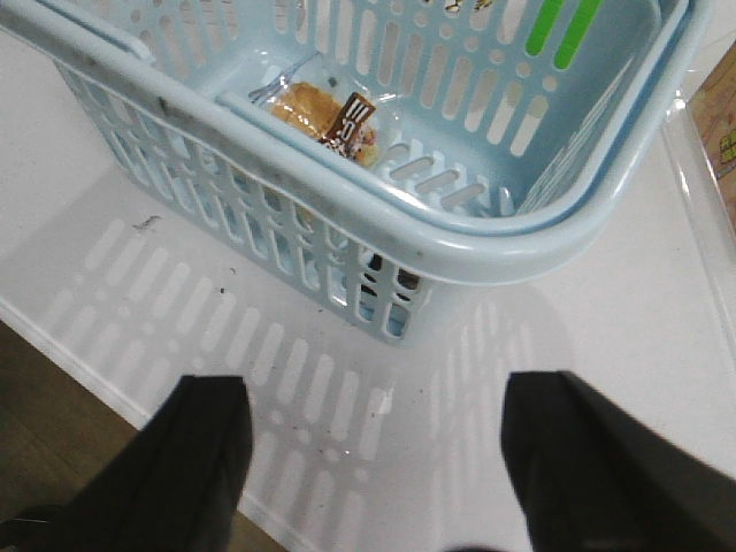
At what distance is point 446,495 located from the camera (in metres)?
0.32

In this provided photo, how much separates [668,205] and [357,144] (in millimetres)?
251

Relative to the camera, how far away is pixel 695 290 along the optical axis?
1.314 ft

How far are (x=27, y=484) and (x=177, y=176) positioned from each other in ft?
3.15

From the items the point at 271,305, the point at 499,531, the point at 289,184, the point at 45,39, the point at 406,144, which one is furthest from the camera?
the point at 406,144

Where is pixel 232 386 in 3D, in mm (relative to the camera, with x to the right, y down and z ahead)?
(-24, 23, 104)

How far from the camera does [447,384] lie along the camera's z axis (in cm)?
35.3

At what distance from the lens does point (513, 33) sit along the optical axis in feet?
1.16

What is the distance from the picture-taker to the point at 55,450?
3.470 feet

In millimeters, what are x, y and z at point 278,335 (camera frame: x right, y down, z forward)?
(-54, 46, 359)

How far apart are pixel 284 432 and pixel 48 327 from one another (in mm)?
160

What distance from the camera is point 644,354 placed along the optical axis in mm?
373

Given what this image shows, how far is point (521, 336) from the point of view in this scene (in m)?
0.37

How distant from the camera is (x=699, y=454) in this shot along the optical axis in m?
0.34

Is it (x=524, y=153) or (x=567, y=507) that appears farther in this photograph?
(x=524, y=153)

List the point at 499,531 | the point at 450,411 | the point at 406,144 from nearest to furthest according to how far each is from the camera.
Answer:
the point at 499,531 → the point at 450,411 → the point at 406,144

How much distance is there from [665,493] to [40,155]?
0.45 meters

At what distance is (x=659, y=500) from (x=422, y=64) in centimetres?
36.9

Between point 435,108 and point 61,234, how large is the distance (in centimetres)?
27.4

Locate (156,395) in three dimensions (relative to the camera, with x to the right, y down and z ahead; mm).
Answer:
(-122, 78, 336)

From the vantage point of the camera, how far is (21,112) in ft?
1.40

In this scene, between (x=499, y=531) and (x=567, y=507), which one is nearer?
(x=567, y=507)

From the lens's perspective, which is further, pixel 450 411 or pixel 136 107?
pixel 450 411
